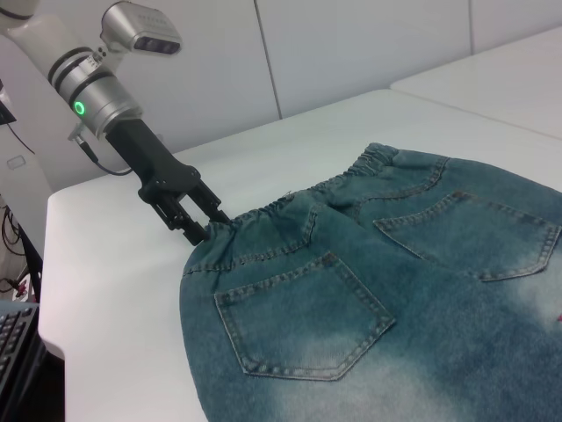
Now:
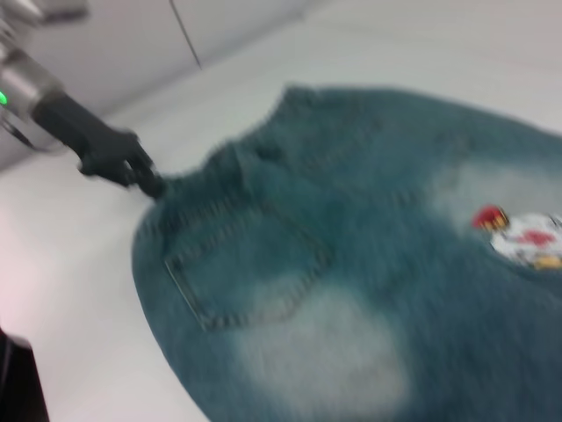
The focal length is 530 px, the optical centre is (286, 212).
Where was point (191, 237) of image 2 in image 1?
[246, 276]
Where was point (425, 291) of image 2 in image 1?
[503, 379]
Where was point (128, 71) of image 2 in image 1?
[211, 112]
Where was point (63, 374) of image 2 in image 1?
[88, 393]
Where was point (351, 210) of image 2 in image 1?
[423, 277]
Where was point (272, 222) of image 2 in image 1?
[334, 276]
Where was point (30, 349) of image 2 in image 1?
[62, 358]
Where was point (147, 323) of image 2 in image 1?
[185, 355]
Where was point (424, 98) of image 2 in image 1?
[514, 178]
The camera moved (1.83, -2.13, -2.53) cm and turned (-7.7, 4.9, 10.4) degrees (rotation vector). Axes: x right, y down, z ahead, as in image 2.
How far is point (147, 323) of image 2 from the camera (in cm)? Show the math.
Same point in image 1: (185, 355)
Lens distortion: small
Without the rotation = (185, 355) rotated by (7.7, -4.9, -10.4) degrees = (162, 303)
Parallax in y = 303 - 323 = -20 px
Pixels from centre = 303 - 212 = 91 px
Depth = (focal length · move down - pixels from centre · move ahead) / parallax = (530 · (-2.13) - 91 · (-2.53)) / (-20) = (-1128.9 - (-230.23)) / (-20) = -898.67 / (-20) = 44.9 cm
